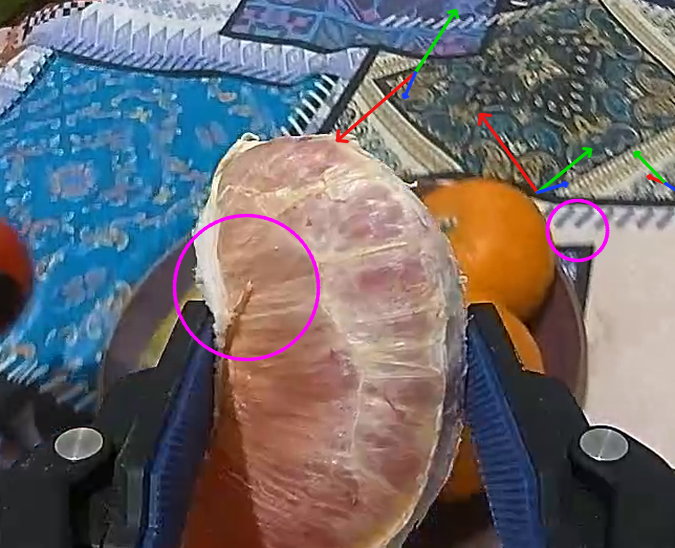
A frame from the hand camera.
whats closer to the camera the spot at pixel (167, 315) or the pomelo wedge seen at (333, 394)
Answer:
the pomelo wedge seen at (333, 394)
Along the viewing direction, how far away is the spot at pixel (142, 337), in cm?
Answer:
The spot at pixel (142, 337) sits about 27.7 cm away.
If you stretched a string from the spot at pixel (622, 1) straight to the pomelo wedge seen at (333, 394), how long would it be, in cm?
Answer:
38.2 cm or so.
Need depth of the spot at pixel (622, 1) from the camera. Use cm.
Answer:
Estimated at 37.2 cm.
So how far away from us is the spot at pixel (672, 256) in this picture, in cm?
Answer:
The camera is 26.5 cm from the spot at pixel (672, 256).
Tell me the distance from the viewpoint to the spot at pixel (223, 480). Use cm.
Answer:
That's 10.4 cm.
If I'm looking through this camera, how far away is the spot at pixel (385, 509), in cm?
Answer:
The camera is 10.3 cm from the spot at pixel (385, 509).
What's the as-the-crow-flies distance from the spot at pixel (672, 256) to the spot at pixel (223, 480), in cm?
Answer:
My estimate is 23.6 cm.
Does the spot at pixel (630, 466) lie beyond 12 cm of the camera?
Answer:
No
